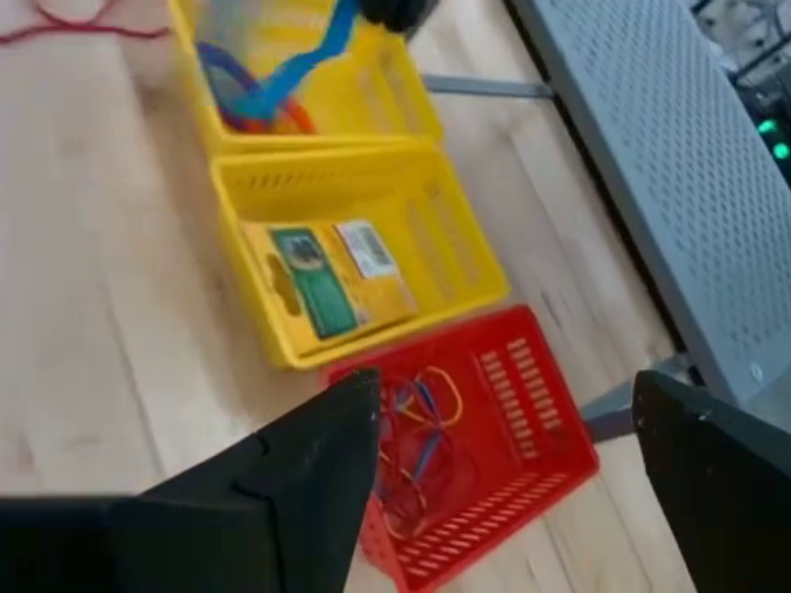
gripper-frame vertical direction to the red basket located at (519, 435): down
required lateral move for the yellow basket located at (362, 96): left
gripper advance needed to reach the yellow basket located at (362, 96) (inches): 13.2
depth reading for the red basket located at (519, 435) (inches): 14.3
